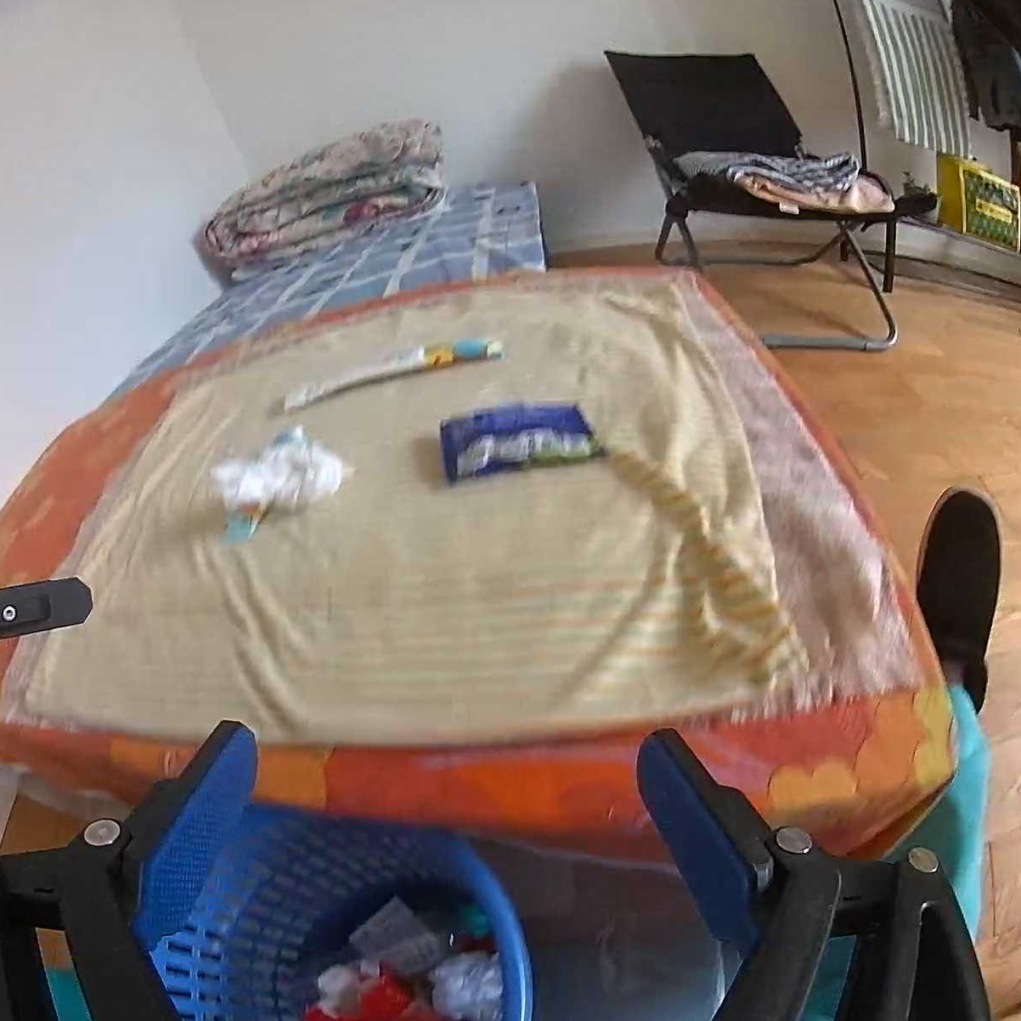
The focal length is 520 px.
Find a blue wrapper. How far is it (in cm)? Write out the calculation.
Position in the image: (506, 437)
Edges: (442, 450), (588, 425)
Size in pixels = √((588 - 442)² + (450 - 425)²) = 148 px
Actual size ≈ 8.7 cm
Distance from the camera = focal length · actual size / size in pixels = 520 · 8.7 / 148 = 30.6 cm
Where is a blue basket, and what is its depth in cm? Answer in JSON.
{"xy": [294, 882], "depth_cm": 31.3}
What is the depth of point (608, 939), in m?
0.323
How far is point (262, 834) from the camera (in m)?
0.275
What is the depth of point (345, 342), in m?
0.471
